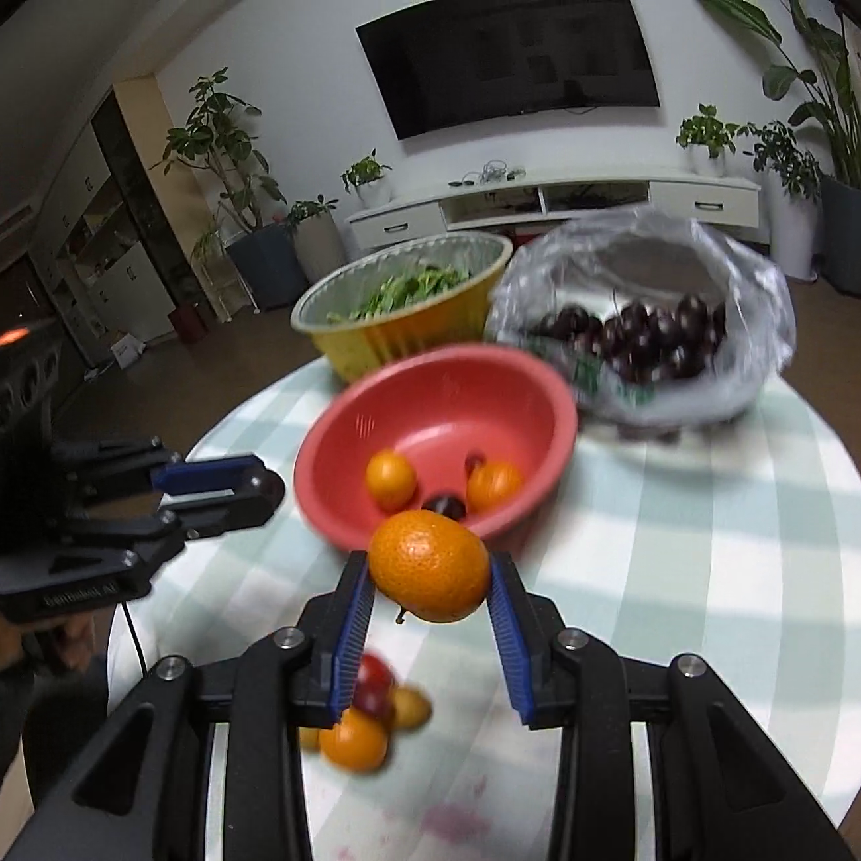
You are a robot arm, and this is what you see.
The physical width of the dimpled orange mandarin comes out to 35 mm.
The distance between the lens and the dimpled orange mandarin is 101 mm.
